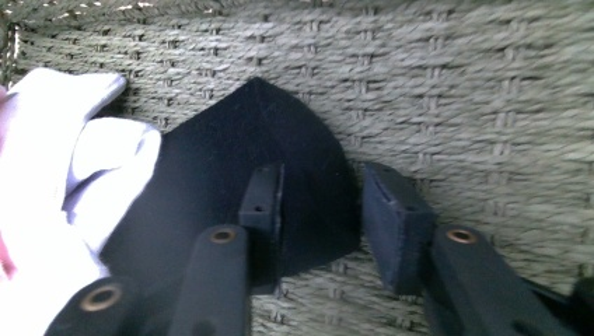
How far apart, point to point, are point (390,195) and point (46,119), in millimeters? 162
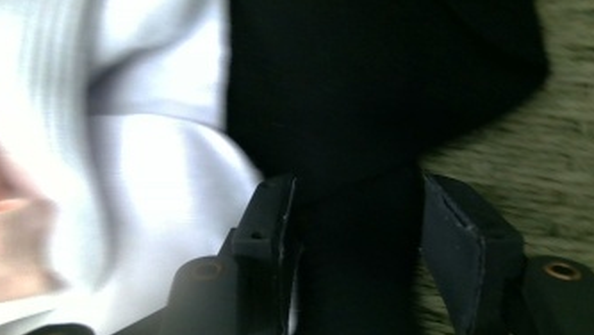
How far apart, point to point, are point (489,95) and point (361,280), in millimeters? 66
